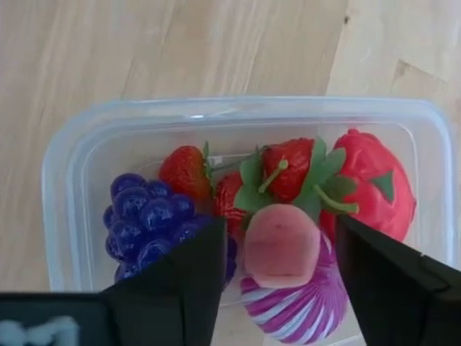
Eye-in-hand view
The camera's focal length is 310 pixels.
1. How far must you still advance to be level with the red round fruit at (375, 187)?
approximately 3.3 cm
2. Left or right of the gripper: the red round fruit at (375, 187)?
right
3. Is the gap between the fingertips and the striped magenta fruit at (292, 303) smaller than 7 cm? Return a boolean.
true
